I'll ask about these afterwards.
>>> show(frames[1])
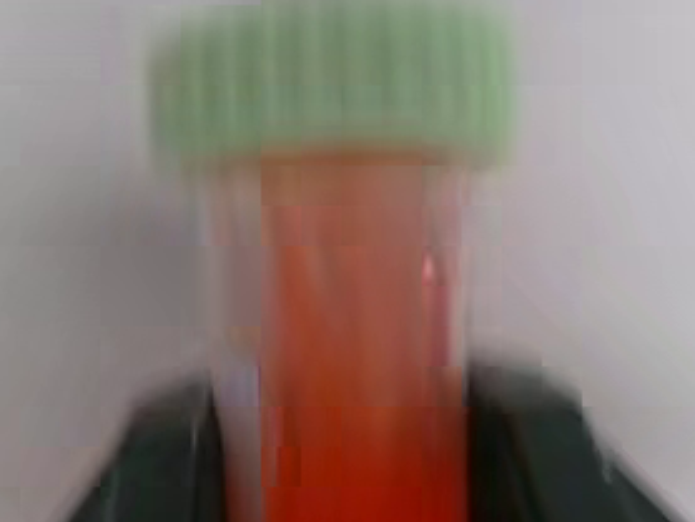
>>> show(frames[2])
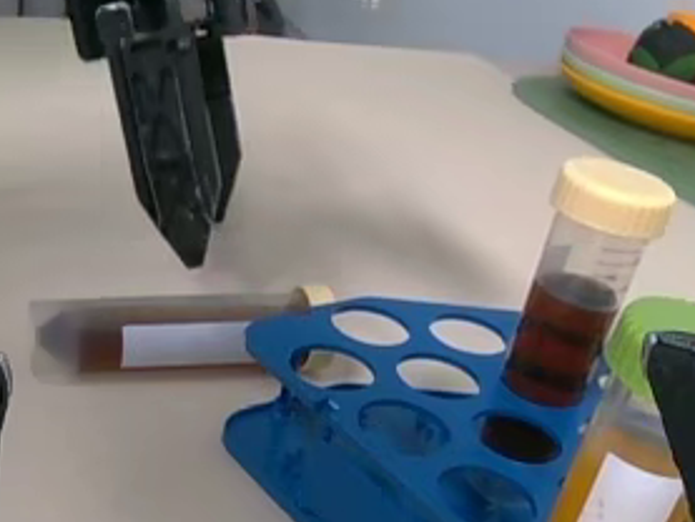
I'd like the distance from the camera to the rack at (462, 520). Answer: Maybe 25.7 cm.
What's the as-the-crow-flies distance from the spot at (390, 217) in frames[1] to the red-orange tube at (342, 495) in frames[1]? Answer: It's about 2.3 cm.
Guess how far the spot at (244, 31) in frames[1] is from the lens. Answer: Approximately 8.0 cm.
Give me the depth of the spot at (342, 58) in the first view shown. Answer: Estimated at 7.9 cm.
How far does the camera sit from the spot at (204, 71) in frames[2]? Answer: Depth: 33.8 cm.
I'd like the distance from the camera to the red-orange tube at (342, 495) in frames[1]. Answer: Somewhere near 8.1 cm.
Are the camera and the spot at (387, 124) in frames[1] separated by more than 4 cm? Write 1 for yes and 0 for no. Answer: 1
